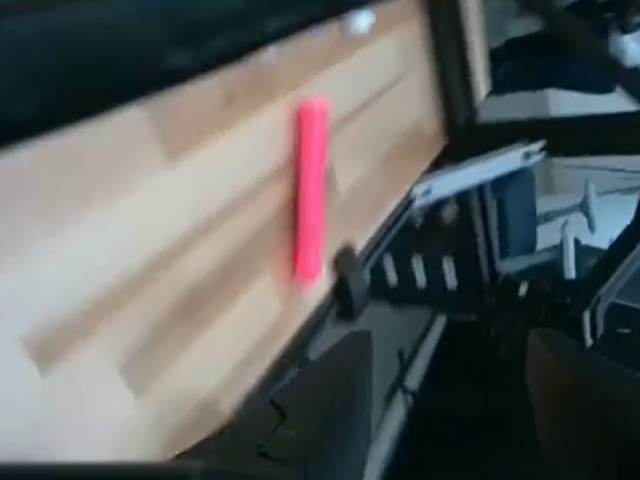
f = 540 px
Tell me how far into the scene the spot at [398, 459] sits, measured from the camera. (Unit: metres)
Estimated at 2.287 metres.

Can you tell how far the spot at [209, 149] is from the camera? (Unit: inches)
It's 12.1 inches away.

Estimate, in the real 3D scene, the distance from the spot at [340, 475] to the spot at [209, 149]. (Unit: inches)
Just about 10.1 inches.

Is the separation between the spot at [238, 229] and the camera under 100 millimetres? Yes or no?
no

